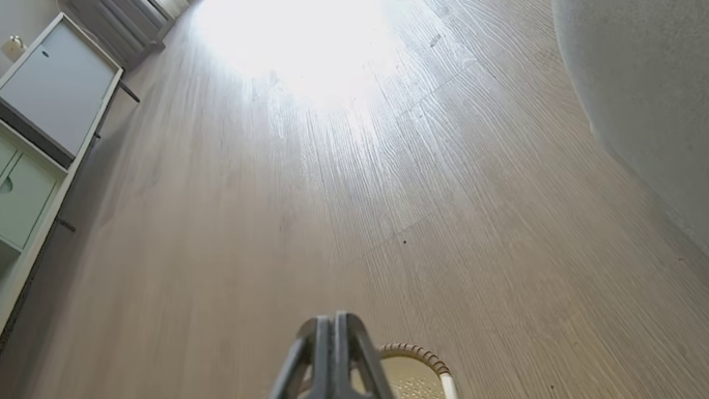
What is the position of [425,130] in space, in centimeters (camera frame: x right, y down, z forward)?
(12.6, -12.2, 94.0)

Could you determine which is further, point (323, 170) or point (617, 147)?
point (323, 170)

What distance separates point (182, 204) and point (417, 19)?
775 millimetres

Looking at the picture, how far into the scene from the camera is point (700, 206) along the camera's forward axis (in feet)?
1.117

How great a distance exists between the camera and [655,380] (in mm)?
467

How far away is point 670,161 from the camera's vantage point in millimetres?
348

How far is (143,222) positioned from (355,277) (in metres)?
0.964

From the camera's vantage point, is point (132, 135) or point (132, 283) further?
point (132, 135)

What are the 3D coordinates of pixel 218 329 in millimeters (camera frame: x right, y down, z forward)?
(-256, 244, 931)

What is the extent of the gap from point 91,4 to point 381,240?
2.732 metres

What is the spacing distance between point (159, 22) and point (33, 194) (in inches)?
67.96

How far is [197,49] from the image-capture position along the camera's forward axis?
247.7cm

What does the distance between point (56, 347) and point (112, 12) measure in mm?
2166

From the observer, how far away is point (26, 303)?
1.733 meters

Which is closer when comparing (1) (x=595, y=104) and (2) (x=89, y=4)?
(1) (x=595, y=104)

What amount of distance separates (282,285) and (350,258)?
150mm

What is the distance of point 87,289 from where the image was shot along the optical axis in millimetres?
1462

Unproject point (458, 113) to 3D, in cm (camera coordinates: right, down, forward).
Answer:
(17.9, -14.6, 91.1)

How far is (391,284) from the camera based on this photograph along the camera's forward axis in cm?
74.4

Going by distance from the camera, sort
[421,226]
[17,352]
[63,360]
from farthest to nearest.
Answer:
[17,352], [63,360], [421,226]

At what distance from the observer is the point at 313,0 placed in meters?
1.829

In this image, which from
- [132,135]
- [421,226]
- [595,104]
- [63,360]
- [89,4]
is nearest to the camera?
[595,104]

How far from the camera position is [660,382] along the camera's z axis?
46.2 cm
